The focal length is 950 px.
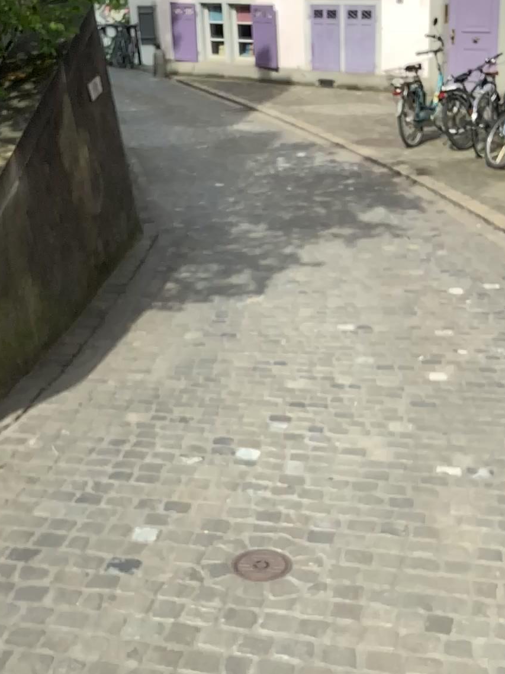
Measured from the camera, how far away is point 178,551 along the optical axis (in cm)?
298

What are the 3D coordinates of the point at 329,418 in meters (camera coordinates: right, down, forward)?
(0.33, 0.35, 4.08)

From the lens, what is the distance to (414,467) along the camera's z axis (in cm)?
358

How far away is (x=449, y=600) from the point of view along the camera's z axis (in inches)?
106

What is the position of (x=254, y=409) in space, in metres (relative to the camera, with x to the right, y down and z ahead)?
(0.01, 0.32, 4.17)

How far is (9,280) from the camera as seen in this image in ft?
14.7

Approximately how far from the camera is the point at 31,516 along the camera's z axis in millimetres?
3184

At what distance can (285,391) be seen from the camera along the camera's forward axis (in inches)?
173

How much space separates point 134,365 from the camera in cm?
472

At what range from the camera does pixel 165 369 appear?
4.65 m

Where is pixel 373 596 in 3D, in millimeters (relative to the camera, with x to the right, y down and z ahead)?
(350, 746, 2726)

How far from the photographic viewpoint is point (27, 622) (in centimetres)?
260
